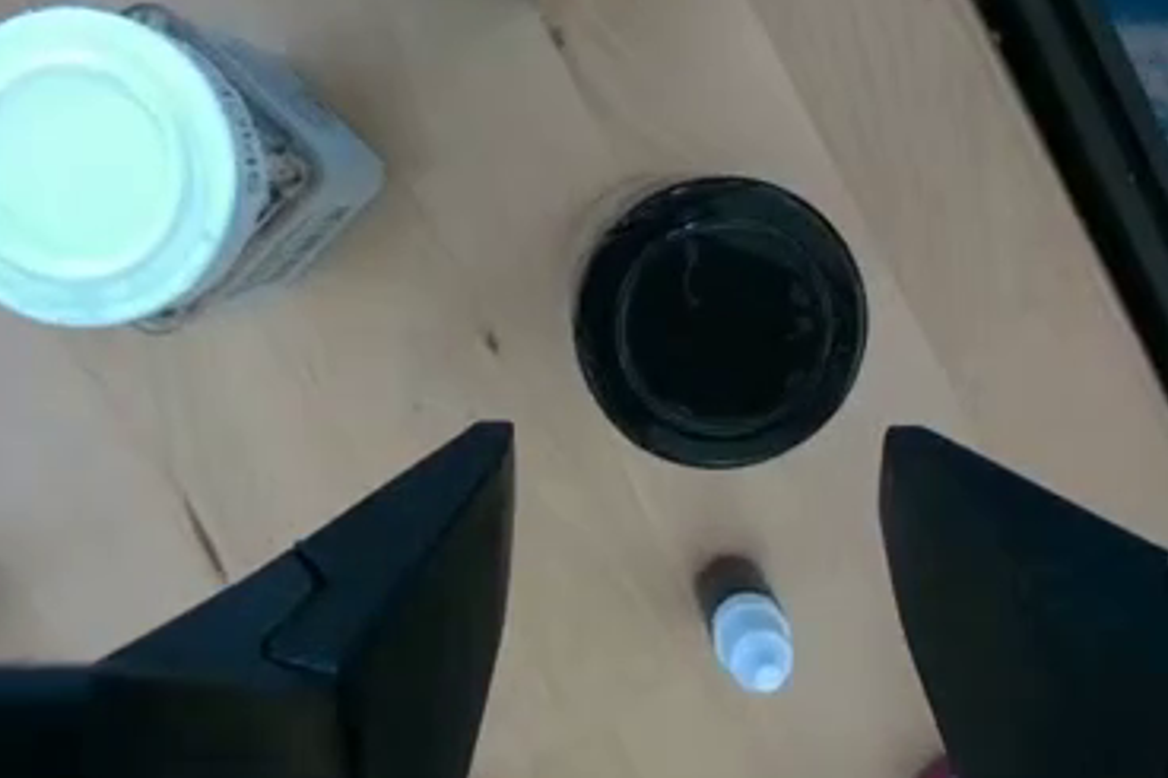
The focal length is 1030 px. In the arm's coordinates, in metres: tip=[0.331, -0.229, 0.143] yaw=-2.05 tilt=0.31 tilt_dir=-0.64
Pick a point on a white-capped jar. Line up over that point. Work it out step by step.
White-capped jar: pixel (87, 169)
Going straight down, the gripper lands at: (647, 393)
Offset right in the picture ≈ -0.080 m
Offset up in the picture ≈ 0.034 m
Picture right, in the arm's axes = (cos(yaw), sin(yaw)) = (cos(-2.05), sin(-2.05)) = (-0.461, -0.887)
Picture up, in the arm's axes = (-sin(yaw), cos(yaw)) = (0.887, -0.461)
Move = offset right × picture right + offset up × picture up = -0.080 × (-0.461, -0.887) + 0.034 × (0.887, -0.461) = (0.067, 0.055) m
Goal = tip + move = (0.331, -0.229) + (0.067, 0.055) = (0.398, -0.174) m
Length of the move = √(0.067² + 0.055²) = 0.087 m
Lined up before the move (within 0.02 m)? 0.087 ≥ 0.02, so no
